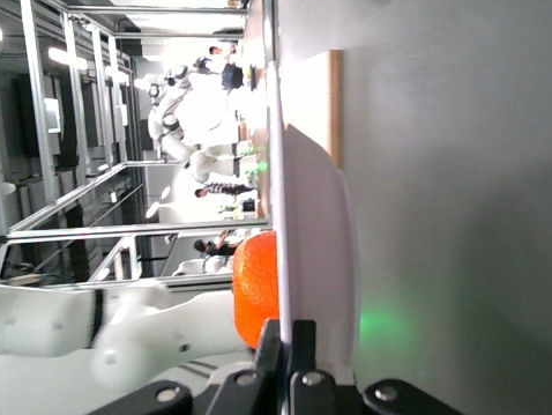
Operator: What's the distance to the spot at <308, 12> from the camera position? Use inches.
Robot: Depth: 34 in.
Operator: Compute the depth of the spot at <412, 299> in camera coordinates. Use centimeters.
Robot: About 41 cm from the camera.
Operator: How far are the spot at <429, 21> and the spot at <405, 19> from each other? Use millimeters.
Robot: They're about 49 mm apart.
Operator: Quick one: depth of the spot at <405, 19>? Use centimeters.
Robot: Approximately 39 cm.
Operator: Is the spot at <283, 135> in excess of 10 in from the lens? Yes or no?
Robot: No.
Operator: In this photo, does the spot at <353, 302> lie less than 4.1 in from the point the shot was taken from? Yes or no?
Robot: No.
